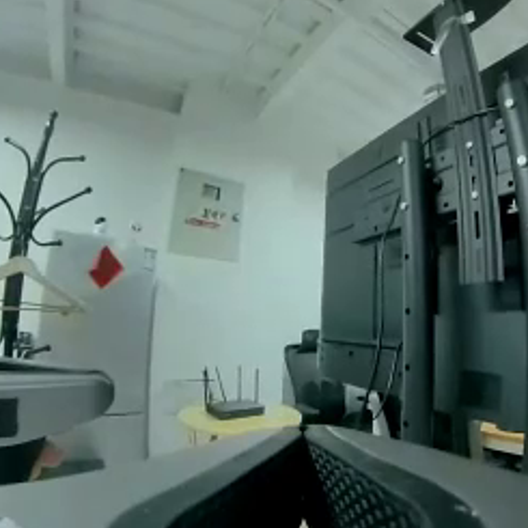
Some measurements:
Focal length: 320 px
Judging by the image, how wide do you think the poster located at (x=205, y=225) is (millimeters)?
449 mm wide.
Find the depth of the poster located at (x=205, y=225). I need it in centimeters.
Depth: 209 cm.
